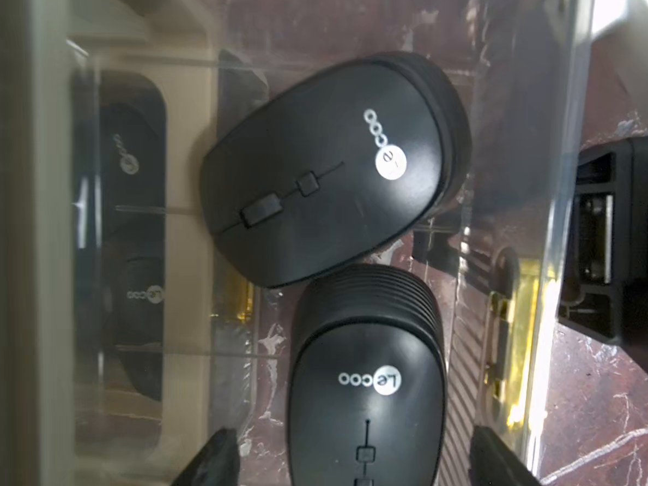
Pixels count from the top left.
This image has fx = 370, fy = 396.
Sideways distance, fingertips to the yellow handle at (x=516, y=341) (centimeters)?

right 4.7

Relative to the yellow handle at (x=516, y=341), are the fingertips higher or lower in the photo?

lower

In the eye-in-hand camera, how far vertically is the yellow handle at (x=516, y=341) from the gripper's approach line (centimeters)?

up 1.5

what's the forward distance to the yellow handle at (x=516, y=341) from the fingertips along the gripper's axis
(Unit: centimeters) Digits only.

1.9

